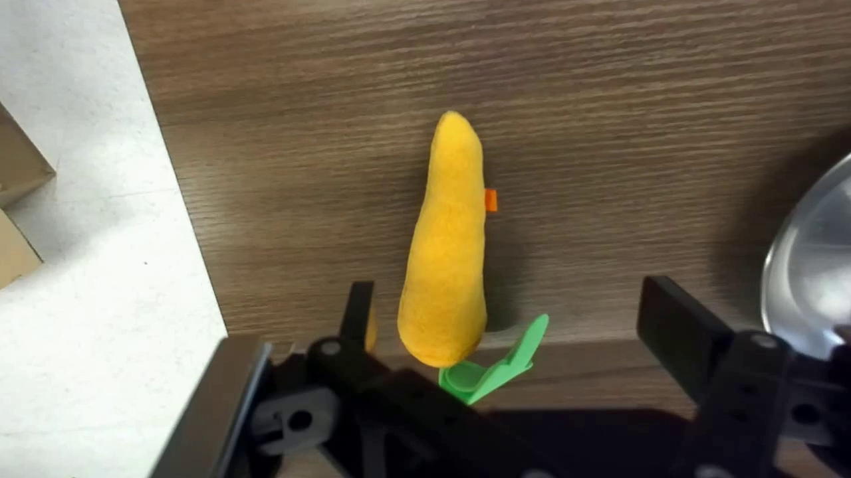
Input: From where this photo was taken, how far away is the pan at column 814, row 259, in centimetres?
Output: The depth is 21.2cm.
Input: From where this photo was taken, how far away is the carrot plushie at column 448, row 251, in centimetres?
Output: The depth is 19.1cm.
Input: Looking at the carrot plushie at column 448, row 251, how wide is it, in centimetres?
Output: 3.0cm wide.
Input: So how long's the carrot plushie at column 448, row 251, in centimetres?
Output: It comes to about 9.7cm.
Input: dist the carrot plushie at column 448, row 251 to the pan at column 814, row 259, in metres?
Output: Around 0.161m, point to point.
